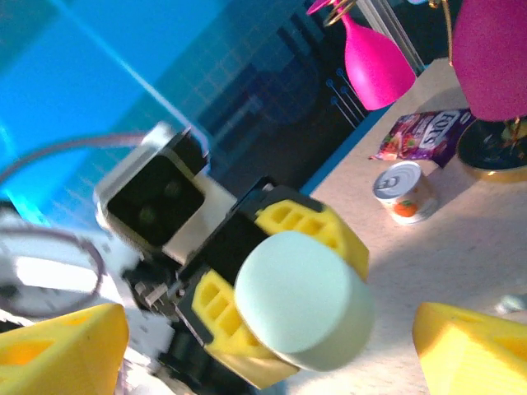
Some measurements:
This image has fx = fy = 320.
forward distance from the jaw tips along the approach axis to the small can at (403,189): 35 cm
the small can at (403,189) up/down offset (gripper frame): 11 cm down
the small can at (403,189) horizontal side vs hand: right
